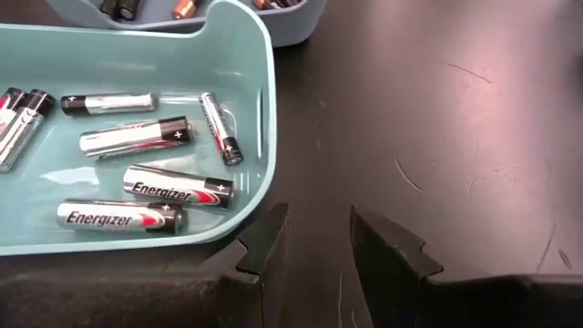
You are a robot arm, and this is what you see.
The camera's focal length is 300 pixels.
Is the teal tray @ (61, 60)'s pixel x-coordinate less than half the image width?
yes
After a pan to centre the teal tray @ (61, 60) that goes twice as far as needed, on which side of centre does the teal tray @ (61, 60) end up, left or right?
right
